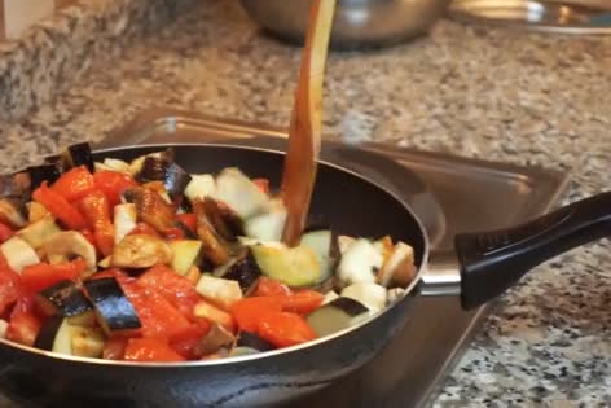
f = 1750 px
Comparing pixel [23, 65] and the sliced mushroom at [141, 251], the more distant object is pixel [23, 65].
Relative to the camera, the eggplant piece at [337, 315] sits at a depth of 92.0 centimetres.
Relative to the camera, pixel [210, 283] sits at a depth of 95.0 centimetres.
